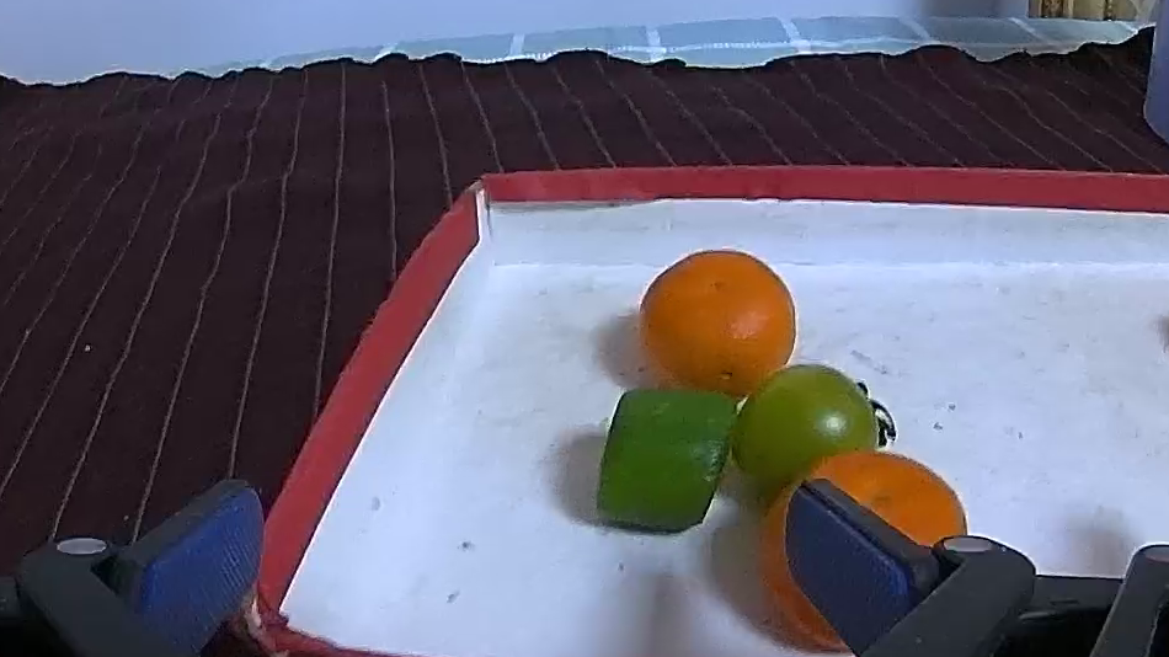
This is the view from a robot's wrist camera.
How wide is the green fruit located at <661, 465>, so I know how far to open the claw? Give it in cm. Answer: around 2.8 centimetres
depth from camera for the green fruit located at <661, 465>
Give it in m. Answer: around 0.201 metres
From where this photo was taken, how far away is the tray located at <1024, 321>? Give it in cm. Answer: around 26.7 centimetres
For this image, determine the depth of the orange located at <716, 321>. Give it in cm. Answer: around 23.9 centimetres
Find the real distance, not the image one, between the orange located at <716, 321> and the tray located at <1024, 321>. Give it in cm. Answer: around 11.4 centimetres
